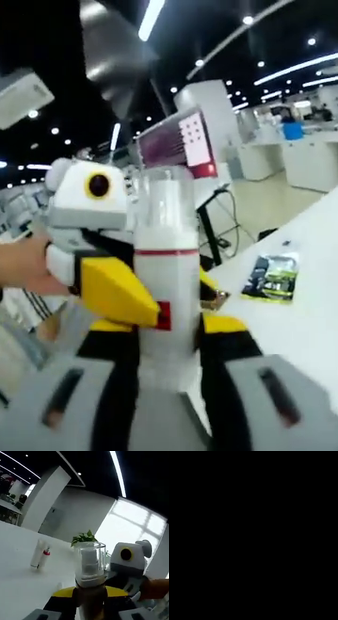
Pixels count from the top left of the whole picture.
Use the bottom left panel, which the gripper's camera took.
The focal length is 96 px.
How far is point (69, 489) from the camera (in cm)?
350.7
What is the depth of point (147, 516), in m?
2.345
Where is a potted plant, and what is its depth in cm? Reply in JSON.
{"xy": [83, 538], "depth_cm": 123.9}
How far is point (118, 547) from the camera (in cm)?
18.4
